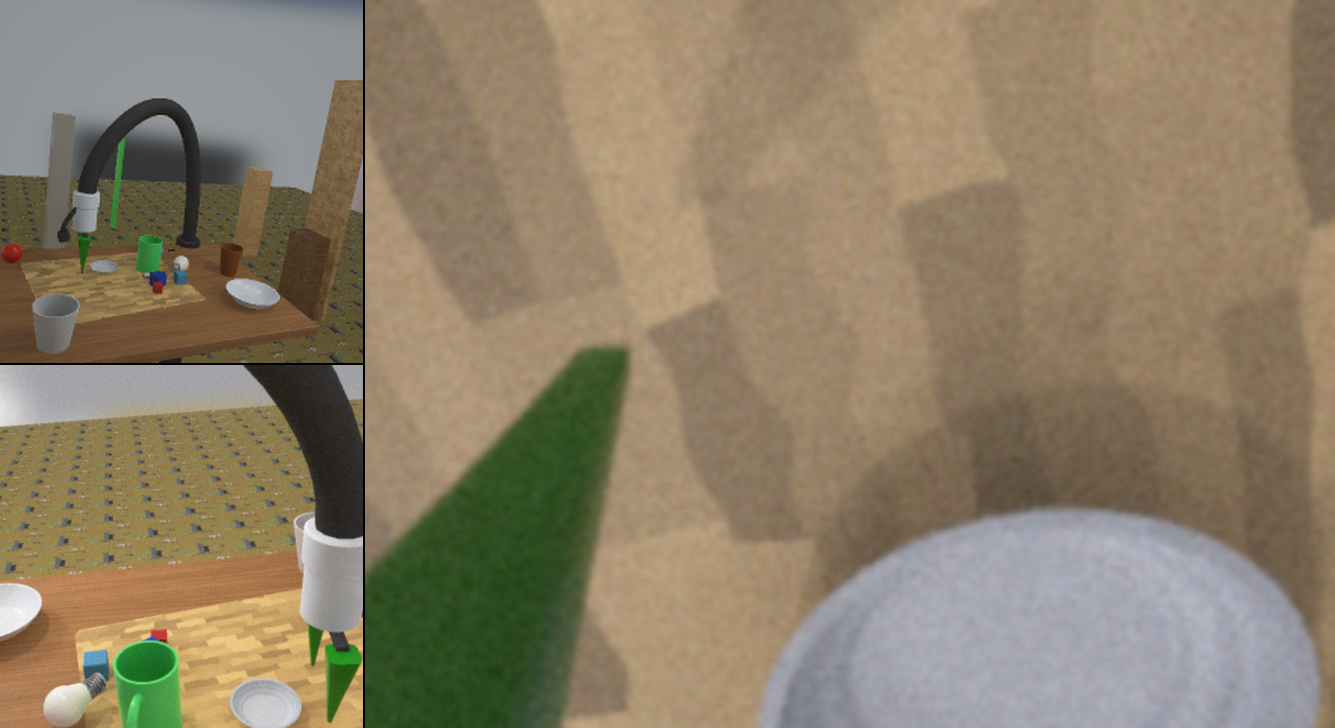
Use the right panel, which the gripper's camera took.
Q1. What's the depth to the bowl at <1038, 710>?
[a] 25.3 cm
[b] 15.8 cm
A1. b

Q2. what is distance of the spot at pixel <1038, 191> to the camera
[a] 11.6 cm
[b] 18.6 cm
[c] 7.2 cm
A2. a

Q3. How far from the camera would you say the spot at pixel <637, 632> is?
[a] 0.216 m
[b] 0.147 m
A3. b

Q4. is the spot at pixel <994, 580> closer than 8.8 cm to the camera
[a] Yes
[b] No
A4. b

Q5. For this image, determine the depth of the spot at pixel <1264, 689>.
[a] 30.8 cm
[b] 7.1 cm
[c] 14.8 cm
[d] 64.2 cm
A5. c

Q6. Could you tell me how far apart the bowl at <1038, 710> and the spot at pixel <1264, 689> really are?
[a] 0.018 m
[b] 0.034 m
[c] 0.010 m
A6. b

